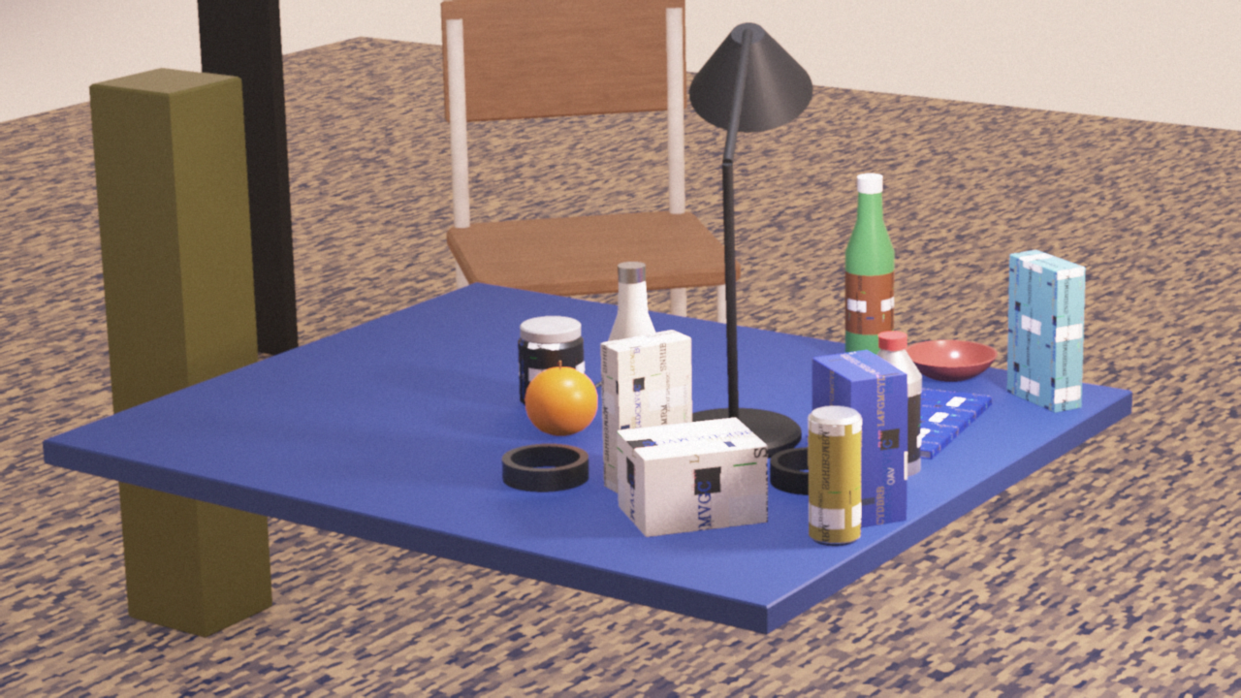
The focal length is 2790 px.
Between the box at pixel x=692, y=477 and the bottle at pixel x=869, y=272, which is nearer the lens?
the box
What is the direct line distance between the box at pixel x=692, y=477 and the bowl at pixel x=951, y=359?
about 66 cm
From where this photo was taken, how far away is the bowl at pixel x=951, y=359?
about 341 cm
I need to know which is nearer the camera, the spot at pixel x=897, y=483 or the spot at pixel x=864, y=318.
the spot at pixel x=897, y=483
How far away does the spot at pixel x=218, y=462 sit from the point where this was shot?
about 311 cm
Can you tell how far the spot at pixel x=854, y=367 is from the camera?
about 286 cm
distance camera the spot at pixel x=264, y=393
about 336 cm
